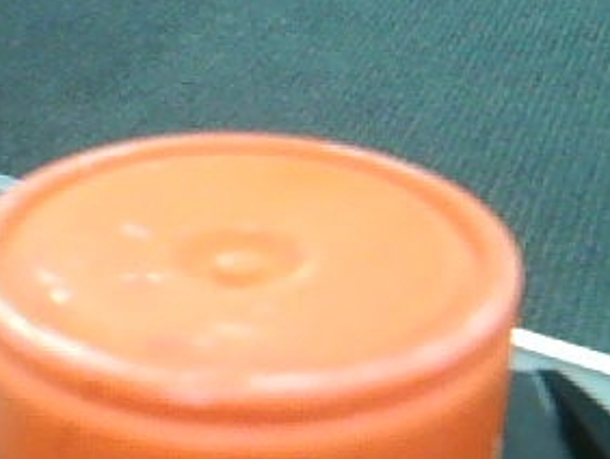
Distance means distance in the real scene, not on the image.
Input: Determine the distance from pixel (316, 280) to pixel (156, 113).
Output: 0.181 meters.
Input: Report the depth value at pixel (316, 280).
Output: 0.079 meters.
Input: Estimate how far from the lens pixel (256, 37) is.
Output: 0.286 meters.
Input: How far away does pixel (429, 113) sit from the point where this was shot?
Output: 0.258 meters.
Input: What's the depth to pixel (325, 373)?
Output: 0.071 meters.
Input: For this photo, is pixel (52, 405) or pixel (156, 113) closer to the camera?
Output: Pixel (52, 405).
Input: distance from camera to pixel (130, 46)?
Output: 0.279 meters.
